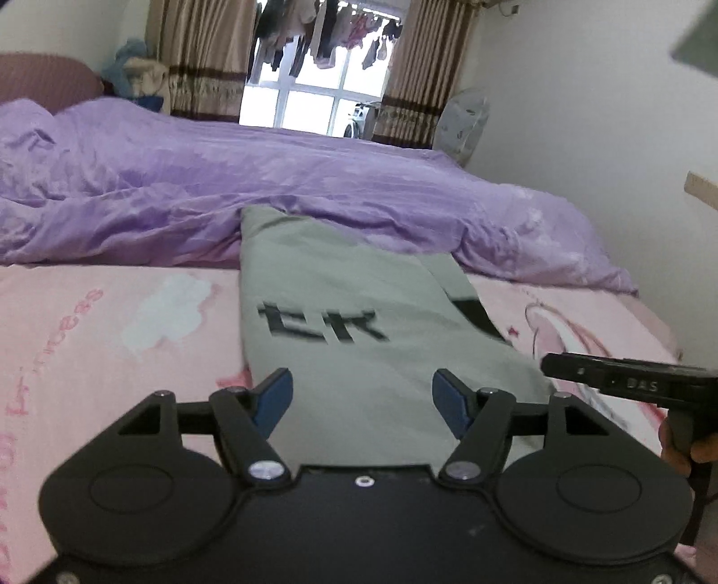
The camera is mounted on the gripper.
> is point x=570, y=302 closer than 30 cm to the camera
no
> If you measured straight from point x=607, y=166 to point x=108, y=275 with a ruler, what would you get?
about 195.9 cm
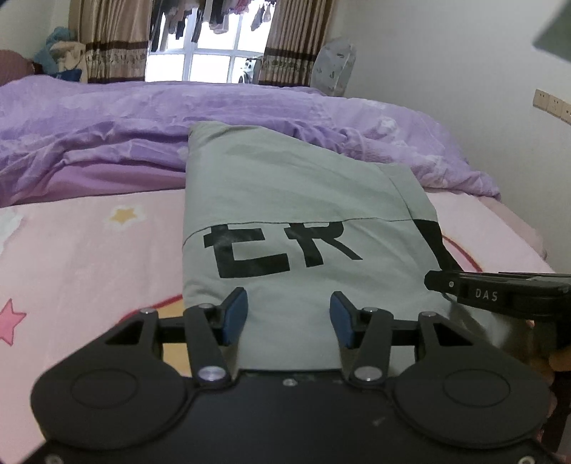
> is point x=298, y=280 closer than 30 cm to the camera
yes
> If you measured straight from point x=222, y=92 to point x=298, y=280 with a ruler, what would you get?
about 53.9 cm
